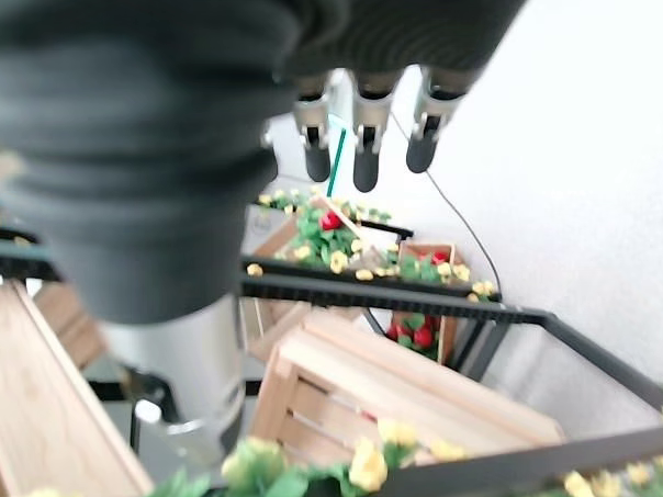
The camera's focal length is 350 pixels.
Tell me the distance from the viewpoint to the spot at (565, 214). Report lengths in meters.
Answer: 0.830
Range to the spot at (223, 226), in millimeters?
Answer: 66
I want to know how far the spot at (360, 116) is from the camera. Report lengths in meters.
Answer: 0.162
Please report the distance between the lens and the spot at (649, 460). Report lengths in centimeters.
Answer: 38.7
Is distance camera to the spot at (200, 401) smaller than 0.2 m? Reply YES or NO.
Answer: YES
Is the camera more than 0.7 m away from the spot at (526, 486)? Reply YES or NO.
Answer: NO
